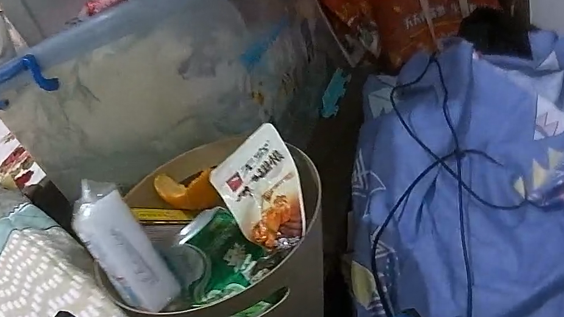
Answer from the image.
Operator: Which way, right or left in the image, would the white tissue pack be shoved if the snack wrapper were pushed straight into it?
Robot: left
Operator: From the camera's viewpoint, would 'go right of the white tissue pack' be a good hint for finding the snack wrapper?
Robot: yes
